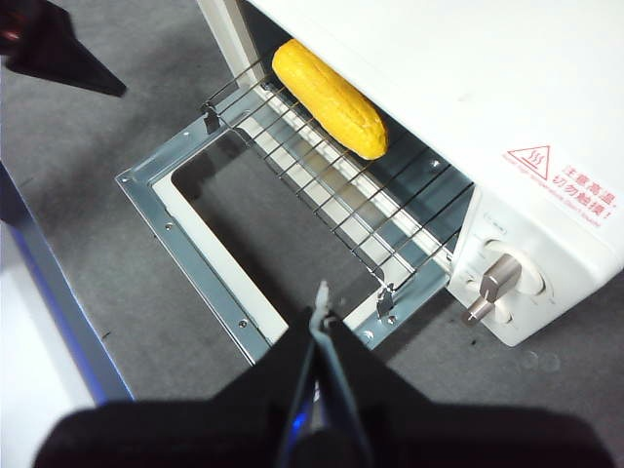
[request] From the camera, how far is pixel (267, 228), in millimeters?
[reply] 440 millimeters
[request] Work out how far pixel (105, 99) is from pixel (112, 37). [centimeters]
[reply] 10.4 centimeters
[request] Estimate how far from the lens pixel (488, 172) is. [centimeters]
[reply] 20.5 centimeters
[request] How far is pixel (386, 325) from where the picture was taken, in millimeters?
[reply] 359 millimeters
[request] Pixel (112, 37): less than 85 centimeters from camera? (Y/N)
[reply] Y
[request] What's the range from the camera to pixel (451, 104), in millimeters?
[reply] 223 millimeters
